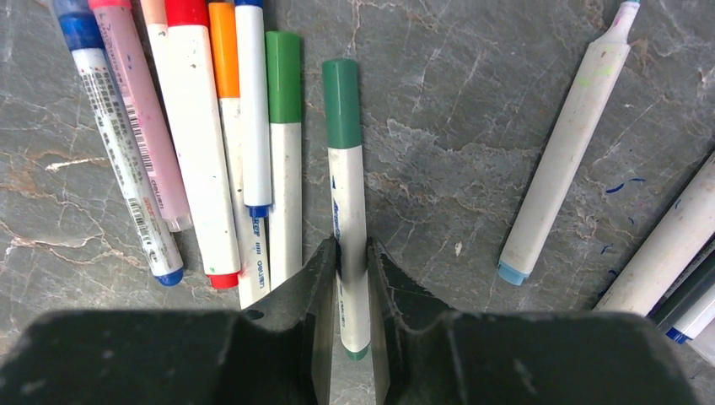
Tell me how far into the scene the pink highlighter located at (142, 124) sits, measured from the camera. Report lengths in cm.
Roughly 13.0 centimetres from the viewpoint.
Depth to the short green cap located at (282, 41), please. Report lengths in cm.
It's roughly 12.2 centimetres from the lens.
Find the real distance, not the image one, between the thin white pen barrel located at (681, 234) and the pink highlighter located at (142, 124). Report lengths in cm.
Approximately 20.4 centimetres.
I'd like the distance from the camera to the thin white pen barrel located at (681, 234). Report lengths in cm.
It's about 13.6 centimetres away.
